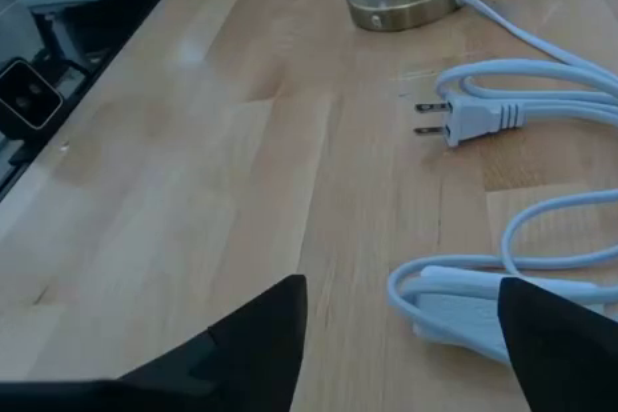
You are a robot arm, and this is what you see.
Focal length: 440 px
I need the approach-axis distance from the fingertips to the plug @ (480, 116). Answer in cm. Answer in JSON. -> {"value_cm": 12.3}
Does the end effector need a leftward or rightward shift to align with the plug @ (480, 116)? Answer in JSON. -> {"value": "right"}
